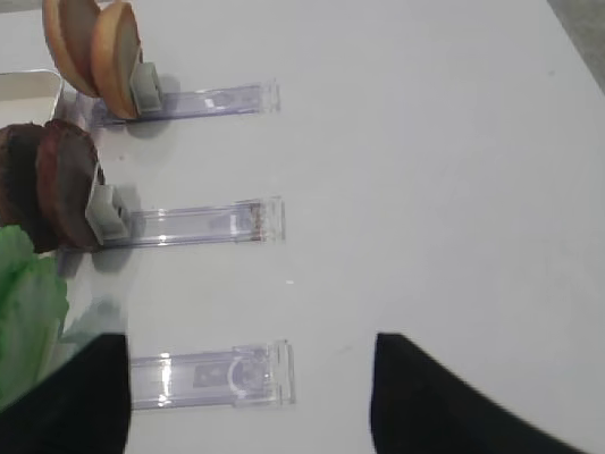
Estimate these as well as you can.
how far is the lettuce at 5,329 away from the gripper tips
Distance is 185 mm.
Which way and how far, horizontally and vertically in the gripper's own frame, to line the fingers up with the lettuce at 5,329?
It's 116 mm to the left and 63 mm down in the gripper's frame.
